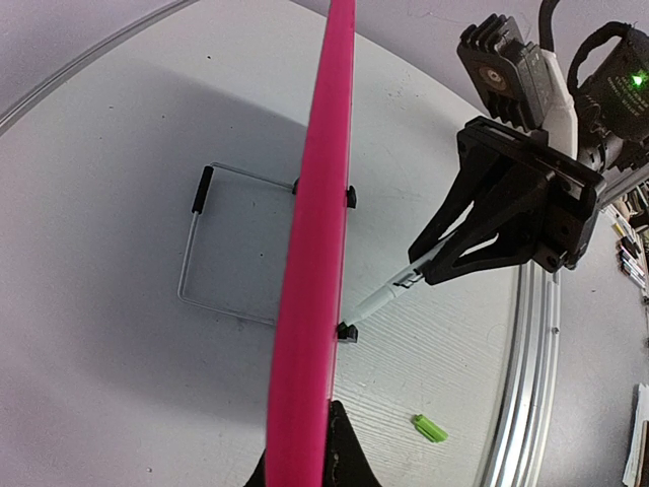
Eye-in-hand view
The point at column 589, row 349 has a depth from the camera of 43.3 centimetres.
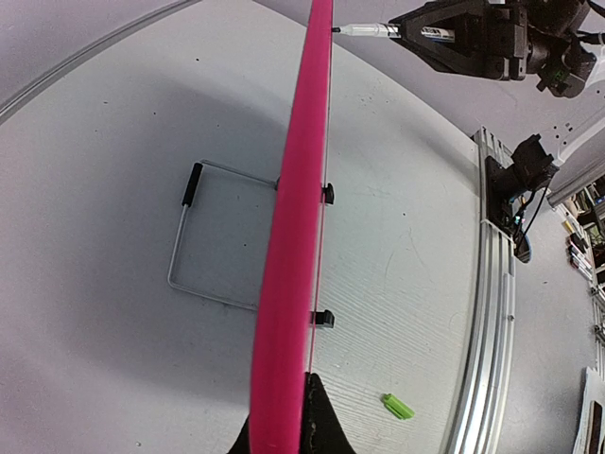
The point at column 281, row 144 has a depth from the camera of 42.9 centimetres.
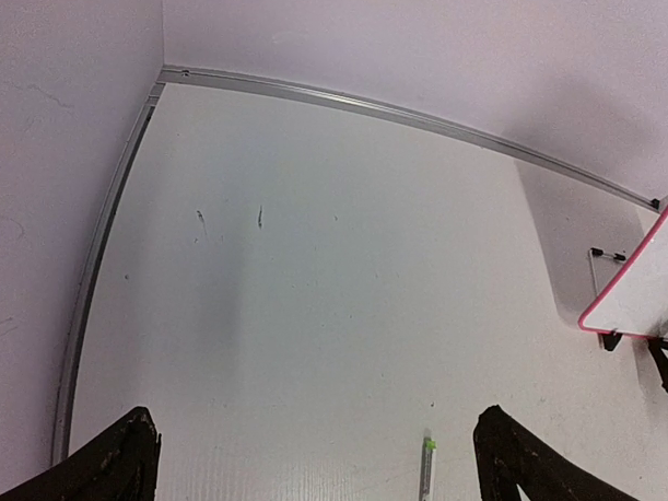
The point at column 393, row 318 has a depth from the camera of 37.5 centimetres.
